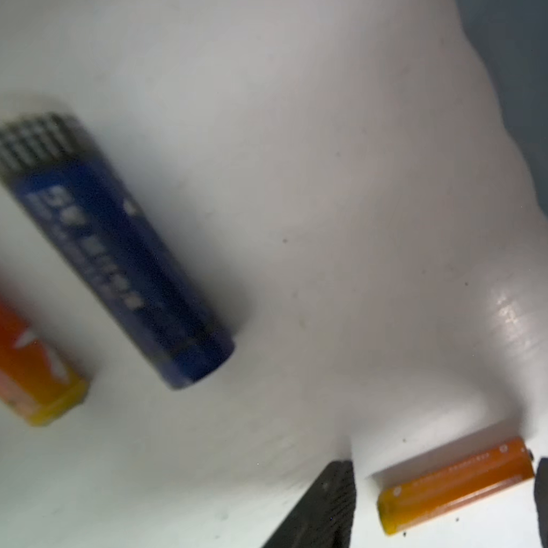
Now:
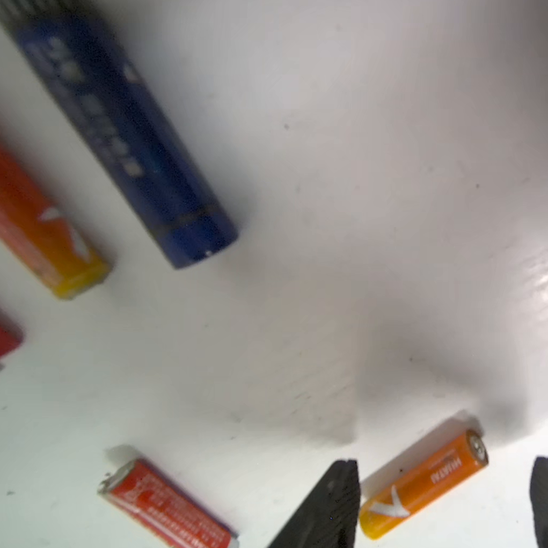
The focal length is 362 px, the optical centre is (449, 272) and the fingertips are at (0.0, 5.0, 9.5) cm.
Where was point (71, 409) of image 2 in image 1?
[31, 531]
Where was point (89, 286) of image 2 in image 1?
[68, 409]
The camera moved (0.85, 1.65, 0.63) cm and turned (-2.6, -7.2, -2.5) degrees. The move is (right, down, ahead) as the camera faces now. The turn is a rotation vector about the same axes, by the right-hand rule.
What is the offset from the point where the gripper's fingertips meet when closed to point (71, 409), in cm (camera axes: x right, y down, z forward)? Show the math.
Same point in image 1: (31, 531)
Lens distortion: small, but non-square pixels can throw off triangulation
Estimated depth ≈ 9.8 cm
Right of the camera ≈ -10.3 cm
Down from the camera ≈ 3.5 cm
Offset = (right, down, depth) - fingertips = (-10.3, 3.5, 9.8) - (0.0, 5.0, 9.5) = (-10.3, -1.5, 0.3) cm
Between the fingers? no
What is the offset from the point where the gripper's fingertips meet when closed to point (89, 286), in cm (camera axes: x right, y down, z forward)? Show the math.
Same point in image 1: (68, 409)
Lens distortion: small, but non-square pixels can throw off triangulation
Estimated depth ≈ 7.7 cm
Right of the camera = (x - centre x) * depth / focal length = (89 - 449) * 7.7 / 362 = -7.7 cm
Down from the camera = (y - centre y) * depth / focal length = (286 - 272) * 7.7 / 362 = 0.3 cm
Offset = (right, down, depth) - fingertips = (-7.7, 0.3, 7.7) - (0.0, 5.0, 9.5) = (-7.7, -4.7, -1.8) cm
Between the fingers? no
